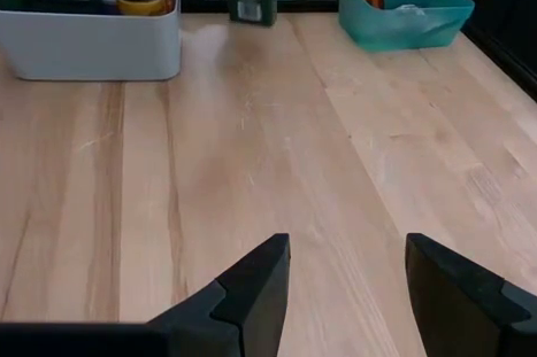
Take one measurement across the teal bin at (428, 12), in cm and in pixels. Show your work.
Actual span ~ 20.0 cm
Opposite edges: (339, 15), (473, 6)
Span in the image = sqrt((473 - 339)**2 + (15 - 6)**2) = 134 px
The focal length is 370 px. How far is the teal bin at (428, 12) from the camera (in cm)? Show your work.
Distance = focal length * actual span / span in the image = 370 * 20.0 / 134 = 55.2 cm
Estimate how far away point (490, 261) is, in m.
0.333
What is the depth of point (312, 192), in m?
0.359
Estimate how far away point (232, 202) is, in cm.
33.8
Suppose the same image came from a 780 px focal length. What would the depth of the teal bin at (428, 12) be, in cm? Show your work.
Distance = focal length * actual span / span in the image = 780 * 20.0 / 134 = 116.4 cm
